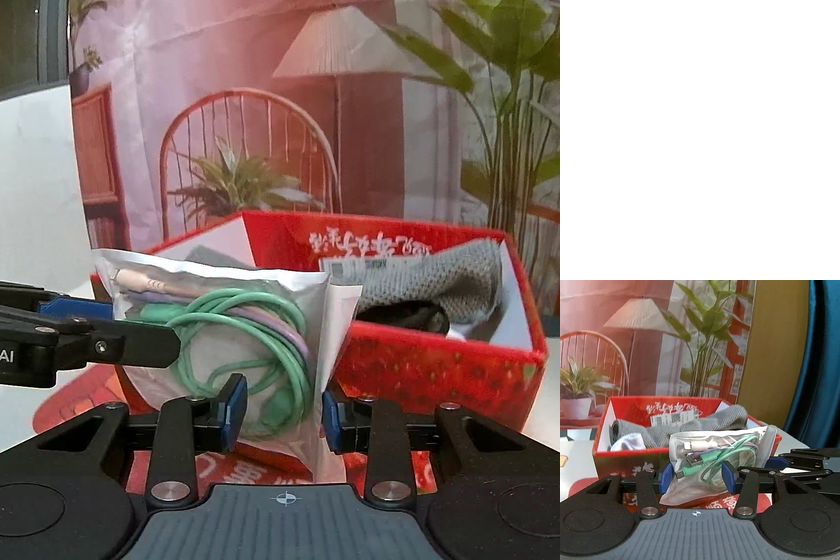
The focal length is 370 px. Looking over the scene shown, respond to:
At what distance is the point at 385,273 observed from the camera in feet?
0.920

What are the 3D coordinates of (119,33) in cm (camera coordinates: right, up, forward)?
(-39.3, 61.1, 71.2)

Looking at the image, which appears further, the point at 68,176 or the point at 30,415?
the point at 68,176

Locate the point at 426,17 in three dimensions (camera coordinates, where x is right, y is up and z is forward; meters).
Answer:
(0.230, 0.418, 0.454)

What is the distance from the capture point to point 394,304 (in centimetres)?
24.4

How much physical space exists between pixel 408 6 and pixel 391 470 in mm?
648

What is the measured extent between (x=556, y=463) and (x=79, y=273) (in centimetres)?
133.7

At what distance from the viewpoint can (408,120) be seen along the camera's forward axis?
538 millimetres

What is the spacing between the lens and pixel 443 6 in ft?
1.420

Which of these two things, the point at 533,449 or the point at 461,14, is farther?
the point at 461,14

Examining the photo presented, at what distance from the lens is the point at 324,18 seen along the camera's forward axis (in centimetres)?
52.6

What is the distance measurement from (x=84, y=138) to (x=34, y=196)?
0.331 meters

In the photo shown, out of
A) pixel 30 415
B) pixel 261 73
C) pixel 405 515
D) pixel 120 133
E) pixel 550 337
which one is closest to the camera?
pixel 405 515

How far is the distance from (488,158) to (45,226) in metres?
1.244

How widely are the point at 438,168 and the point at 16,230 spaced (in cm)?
122.0

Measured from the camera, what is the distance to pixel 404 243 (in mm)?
372

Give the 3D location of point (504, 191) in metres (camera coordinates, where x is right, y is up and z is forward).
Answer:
(0.354, 0.142, 0.504)

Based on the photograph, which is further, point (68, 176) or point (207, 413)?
point (68, 176)

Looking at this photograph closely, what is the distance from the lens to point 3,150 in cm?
93.0

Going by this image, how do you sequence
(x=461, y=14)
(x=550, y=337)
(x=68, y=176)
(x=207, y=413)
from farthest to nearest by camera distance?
(x=68, y=176) > (x=461, y=14) > (x=550, y=337) > (x=207, y=413)

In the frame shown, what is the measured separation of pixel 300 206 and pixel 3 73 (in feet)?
4.200

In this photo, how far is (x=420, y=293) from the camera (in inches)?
9.62

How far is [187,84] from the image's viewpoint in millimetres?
690
